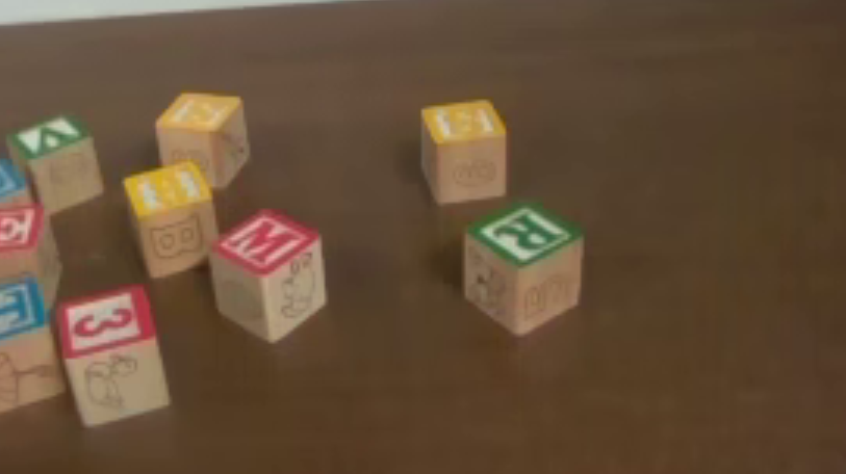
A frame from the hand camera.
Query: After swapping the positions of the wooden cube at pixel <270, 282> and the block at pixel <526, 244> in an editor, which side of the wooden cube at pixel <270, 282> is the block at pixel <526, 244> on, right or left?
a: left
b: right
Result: a
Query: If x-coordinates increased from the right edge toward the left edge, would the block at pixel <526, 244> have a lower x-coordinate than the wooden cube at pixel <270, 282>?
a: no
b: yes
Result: b
